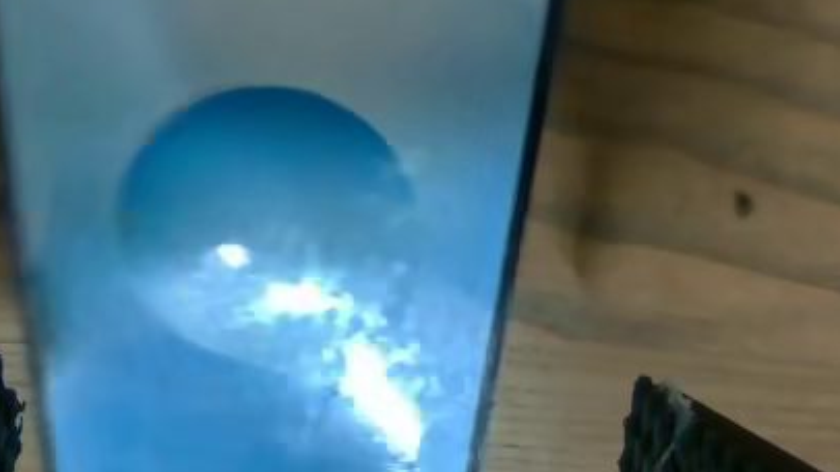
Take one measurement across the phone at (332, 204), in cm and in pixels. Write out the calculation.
Physical size: about 7.4 cm
Opposite edges: (11, 204), (522, 204)
Size in the image = 522 - 11 = 511 px
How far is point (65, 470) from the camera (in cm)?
11.4
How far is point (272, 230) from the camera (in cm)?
9.7
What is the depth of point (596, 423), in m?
0.126
